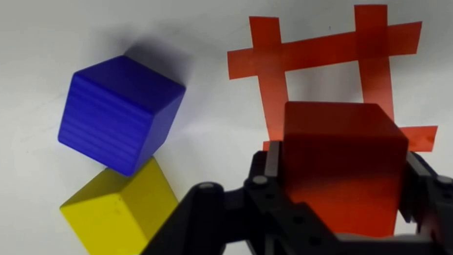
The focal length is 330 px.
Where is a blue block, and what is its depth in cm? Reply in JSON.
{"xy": [118, 115], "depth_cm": 19.0}
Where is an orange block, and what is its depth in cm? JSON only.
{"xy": [341, 203], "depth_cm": 14.3}
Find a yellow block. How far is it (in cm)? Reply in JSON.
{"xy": [119, 212], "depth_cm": 21.7}
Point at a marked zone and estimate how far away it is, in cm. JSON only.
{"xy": [321, 49], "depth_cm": 20.8}
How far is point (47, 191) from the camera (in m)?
0.288
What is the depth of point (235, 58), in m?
0.218
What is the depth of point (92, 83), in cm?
18.5
